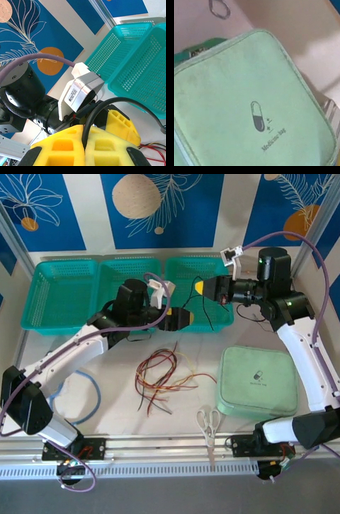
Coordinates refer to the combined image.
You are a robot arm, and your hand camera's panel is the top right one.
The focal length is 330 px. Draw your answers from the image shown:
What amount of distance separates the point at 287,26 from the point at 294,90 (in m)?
0.235

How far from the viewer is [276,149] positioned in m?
0.425

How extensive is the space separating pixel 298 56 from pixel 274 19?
0.322 ft

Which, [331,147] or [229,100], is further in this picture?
[331,147]

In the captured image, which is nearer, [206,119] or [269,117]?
[206,119]

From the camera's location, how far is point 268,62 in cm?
47.8

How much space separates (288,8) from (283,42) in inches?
3.19

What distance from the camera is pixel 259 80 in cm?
45.1

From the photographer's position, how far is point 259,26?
719 millimetres

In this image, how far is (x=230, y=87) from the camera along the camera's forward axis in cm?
40.5

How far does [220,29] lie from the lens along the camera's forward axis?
1.867 feet

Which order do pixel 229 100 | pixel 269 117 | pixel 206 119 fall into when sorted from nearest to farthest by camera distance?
pixel 206 119 → pixel 229 100 → pixel 269 117

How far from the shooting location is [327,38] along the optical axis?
0.678m

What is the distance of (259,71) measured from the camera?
0.457 m

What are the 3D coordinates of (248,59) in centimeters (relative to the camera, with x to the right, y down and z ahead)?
(-1.3, -3.3, 44.9)

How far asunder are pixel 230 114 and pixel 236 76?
0.053 metres

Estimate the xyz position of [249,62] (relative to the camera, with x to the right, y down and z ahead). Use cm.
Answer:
(-1.0, -2.8, 44.9)

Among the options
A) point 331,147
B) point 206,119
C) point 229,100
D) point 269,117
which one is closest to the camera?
point 206,119

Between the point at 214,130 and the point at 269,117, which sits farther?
the point at 269,117

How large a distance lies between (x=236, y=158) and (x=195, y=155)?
57mm

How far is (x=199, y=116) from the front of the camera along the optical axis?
35.0 centimetres

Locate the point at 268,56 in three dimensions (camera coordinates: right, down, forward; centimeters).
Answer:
(1.6, -3.9, 48.2)

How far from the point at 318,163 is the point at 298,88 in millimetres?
109
